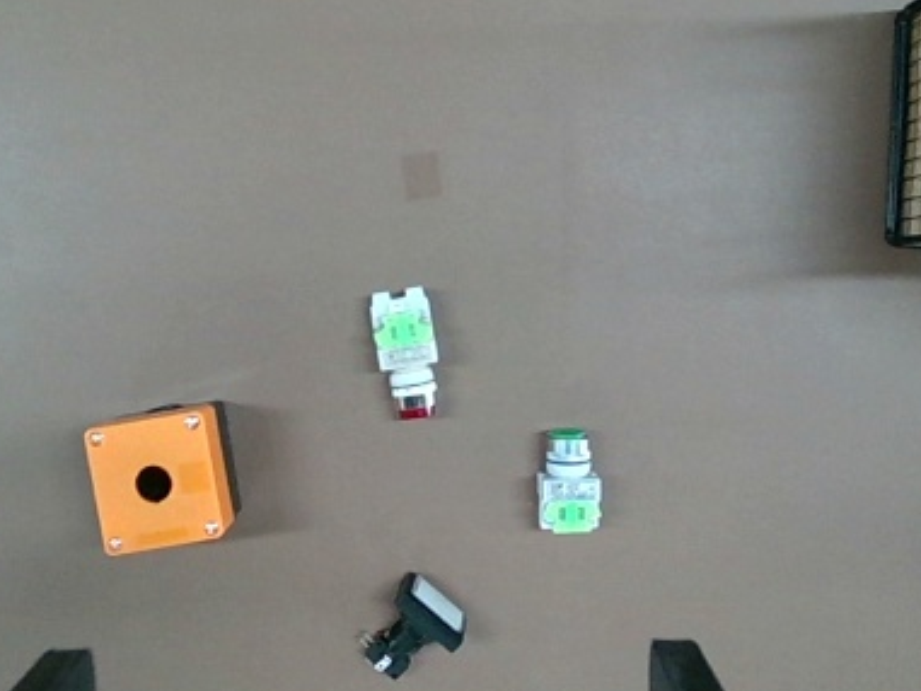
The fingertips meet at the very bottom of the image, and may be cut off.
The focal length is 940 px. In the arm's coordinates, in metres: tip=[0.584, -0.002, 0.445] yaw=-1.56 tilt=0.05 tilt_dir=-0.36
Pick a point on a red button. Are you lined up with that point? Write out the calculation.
Red button: pixel (404, 353)
Where the gripper would land: (410, 385)
Gap right in the image ~ -0.004 m
Gap up in the image ~ 0.020 m
Image right, in the arm's axes = (cos(yaw), sin(yaw)) = (cos(-1.56), sin(-1.56)) = (0.011, -1.000)
Image up, in the arm's axes = (-sin(yaw), cos(yaw)) = (1.000, 0.011)
Move = gap right * image right + gap up * image up = -0.004 * (0.011, -1.000) + 0.020 * (1.000, 0.011) = (0.020, 0.004) m
Goal = tip + move = (0.584, -0.002) + (0.020, 0.004) = (0.604, 0.002) m
Length of the move = sqrt(0.020**2 + 0.004**2) = 0.02040 m
Lined up (within 0.02 m)? 0.02040 >= 0.02, so no
